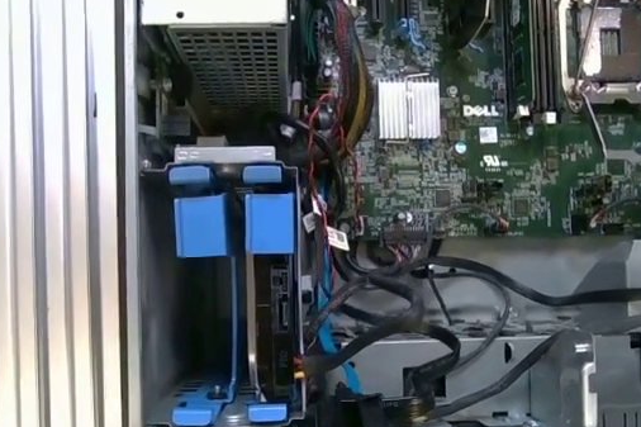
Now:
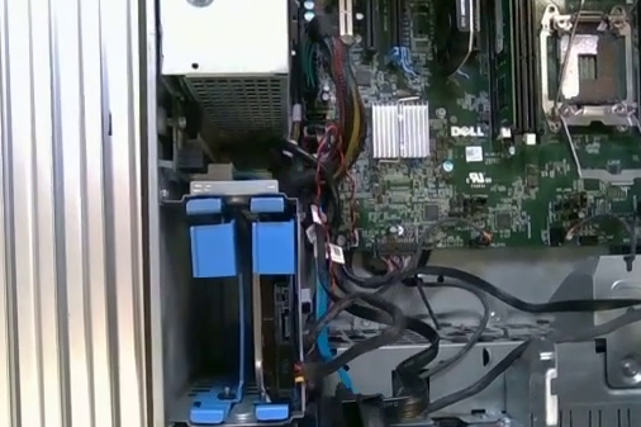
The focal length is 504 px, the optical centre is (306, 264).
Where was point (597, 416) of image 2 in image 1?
[633, 419]
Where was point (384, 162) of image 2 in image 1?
[391, 143]
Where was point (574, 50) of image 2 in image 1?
[596, 23]
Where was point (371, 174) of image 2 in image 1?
[377, 156]
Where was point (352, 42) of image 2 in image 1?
[356, 14]
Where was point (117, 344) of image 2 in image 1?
[100, 341]
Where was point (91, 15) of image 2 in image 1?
out of view
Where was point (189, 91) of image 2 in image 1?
[175, 50]
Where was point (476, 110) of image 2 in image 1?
[490, 88]
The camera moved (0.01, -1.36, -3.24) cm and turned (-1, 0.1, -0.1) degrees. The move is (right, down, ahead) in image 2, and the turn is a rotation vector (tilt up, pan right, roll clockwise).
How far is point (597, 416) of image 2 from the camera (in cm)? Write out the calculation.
Match in image 1: (633, 419)
Lens distortion: small
With the camera's turn undone = (633, 419) rotated by (1, -0.1, 0.1) degrees = (630, 410)
Disparity in x = 630 − 597 = 33 px
Pixels from centre = 630 − 306 = 324 px
Depth = (focal length × move right − pixels from centre × move ahead) ÷ disparity = (504 × 0.01 − 324 × (-3.24)) ÷ 33 = (5.04 − (-1049.76)) ÷ 33 = 1054.8 ÷ 33 = 32.0 cm
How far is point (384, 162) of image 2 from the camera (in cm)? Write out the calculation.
Match in image 1: (391, 143)
Lens distortion: small
With the camera's turn undone = (391, 143) rotated by (1, -0.1, 0.1) degrees = (391, 134)
Disparity in y = 134 − 162 = -28 px
Pixels from centre = 134 − 264 = -130 px
Depth = (focal length × move down − pixels from centre × move ahead) ÷ disparity = (504 × (-1.36) − (-130) × (-3.24)) ÷ (-28) = (-685.44 − 421.2) ÷ (-28) = -1106.64 ÷ (-28) = 39.5 cm
